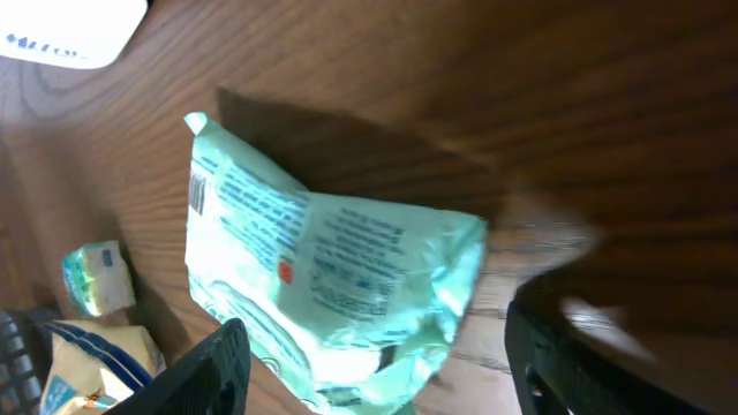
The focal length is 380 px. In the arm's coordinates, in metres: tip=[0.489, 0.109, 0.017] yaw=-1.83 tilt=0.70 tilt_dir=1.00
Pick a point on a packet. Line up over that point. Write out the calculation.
Packet: pixel (334, 271)
Spot straight below the gripper: (380, 331)
Offset right in the picture ≈ -0.017 m
Offset up in the picture ≈ 0.013 m
Picture right, in the arm's axes = (cos(yaw), sin(yaw)) = (cos(-1.83), sin(-1.83)) = (-0.256, -0.967)
Picture up, in the arm's axes = (-sin(yaw), cos(yaw)) = (0.967, -0.256)
Move = offset right × picture right + offset up × picture up = -0.017 × (-0.256, -0.967) + 0.013 × (0.967, -0.256) = (0.017, 0.013) m
Target = tip + move = (0.489, 0.109) + (0.017, 0.013) = (0.506, 0.122) m
Distance to move = √(0.017² + 0.013²) = 0.021 m
Lined up before the move (within 0.02 m)? 0.021 ≥ 0.02, so no
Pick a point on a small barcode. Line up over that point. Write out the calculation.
Small barcode: pixel (198, 193)
Spot straight below the gripper: (380, 331)
Offset right in the picture ≈ -0.084 m
Offset up in the picture ≈ 0.027 m
Picture right, in the arm's axes = (cos(yaw), sin(yaw)) = (cos(-1.83), sin(-1.83)) = (-0.256, -0.967)
Picture up, in the arm's axes = (-sin(yaw), cos(yaw)) = (0.967, -0.256)
Move = offset right × picture right + offset up × picture up = -0.084 × (-0.256, -0.967) + 0.027 × (0.967, -0.256) = (0.048, 0.074) m
Target = tip + move = (0.489, 0.109) + (0.048, 0.074) = (0.537, 0.183) m
Distance to move = √(0.048² + 0.074²) = 0.088 m
Lined up before the move (within 0.02 m)? 0.088 ≥ 0.02, so no
